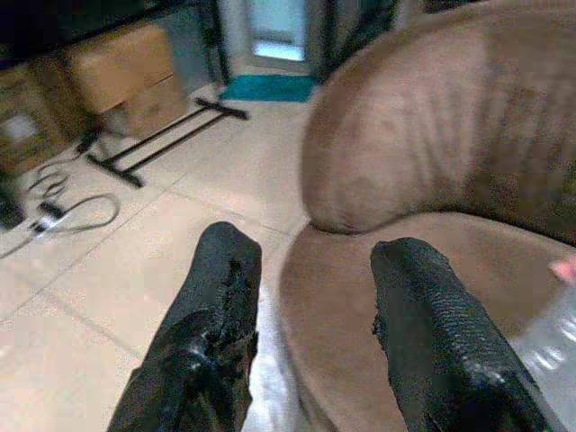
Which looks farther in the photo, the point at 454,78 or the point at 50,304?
the point at 50,304

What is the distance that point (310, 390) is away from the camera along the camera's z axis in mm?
517

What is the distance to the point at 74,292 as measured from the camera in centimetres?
111.0

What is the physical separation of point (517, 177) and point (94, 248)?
123.0cm

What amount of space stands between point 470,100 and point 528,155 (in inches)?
5.35

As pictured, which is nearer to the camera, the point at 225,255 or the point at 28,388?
the point at 225,255

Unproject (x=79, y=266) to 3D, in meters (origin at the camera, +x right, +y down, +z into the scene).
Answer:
(-0.675, 0.177, 1.185)

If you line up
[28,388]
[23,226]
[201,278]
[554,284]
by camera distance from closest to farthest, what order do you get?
1. [201,278]
2. [554,284]
3. [28,388]
4. [23,226]

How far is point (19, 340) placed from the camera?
1004 millimetres

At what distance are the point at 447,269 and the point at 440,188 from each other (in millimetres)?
673

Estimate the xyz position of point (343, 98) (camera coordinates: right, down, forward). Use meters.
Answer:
(0.092, -0.187, 0.600)

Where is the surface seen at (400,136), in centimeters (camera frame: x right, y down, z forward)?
(19.4, -13.0, 62.1)

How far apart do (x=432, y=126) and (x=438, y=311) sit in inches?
24.76

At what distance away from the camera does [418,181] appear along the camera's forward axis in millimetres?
681

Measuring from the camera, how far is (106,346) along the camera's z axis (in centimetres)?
97.7

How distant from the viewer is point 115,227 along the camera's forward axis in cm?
130.2

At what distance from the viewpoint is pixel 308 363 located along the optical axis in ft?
1.77

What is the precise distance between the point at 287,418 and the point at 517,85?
24.70 inches

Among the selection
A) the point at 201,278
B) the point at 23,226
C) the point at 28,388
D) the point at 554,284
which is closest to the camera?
the point at 201,278

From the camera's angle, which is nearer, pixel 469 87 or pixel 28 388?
pixel 469 87

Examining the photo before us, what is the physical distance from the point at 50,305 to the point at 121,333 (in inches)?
10.45

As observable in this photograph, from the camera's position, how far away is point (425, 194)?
0.70 metres

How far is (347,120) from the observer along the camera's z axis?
1.941 ft
